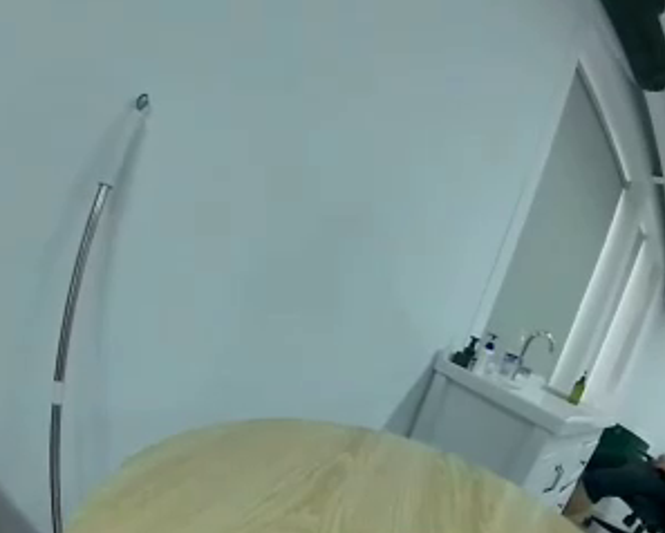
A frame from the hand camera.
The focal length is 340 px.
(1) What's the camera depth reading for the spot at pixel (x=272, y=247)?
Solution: I'd say 76.9 cm.
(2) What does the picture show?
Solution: A tilted view of a room with a round wooden tabletop in front of a pale wall, a curved metal pole on the left, and a white sink cabinet with bottles on the right.
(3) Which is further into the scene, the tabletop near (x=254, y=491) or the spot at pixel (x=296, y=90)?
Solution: The spot at pixel (x=296, y=90) lies farther out.
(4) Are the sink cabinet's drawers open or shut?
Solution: Shut
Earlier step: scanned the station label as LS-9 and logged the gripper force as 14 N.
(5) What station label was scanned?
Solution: The scanned station label was LS-9.
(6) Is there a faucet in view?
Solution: Yes, at the sink.
